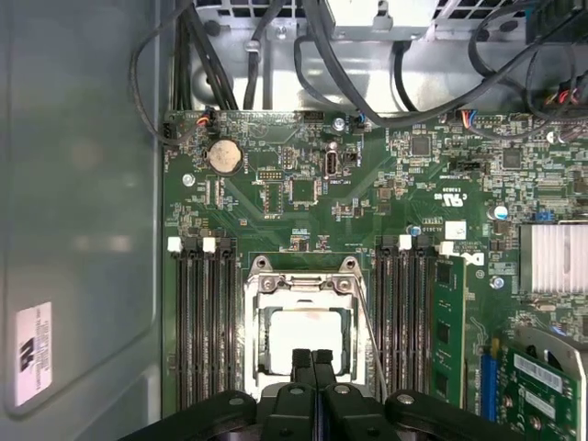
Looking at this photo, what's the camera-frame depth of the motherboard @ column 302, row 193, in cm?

23

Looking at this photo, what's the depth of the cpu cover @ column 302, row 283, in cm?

22

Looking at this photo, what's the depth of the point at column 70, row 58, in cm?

13

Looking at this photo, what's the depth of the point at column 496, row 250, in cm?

23

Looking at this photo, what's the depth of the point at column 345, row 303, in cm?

22

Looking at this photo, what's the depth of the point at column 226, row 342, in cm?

23

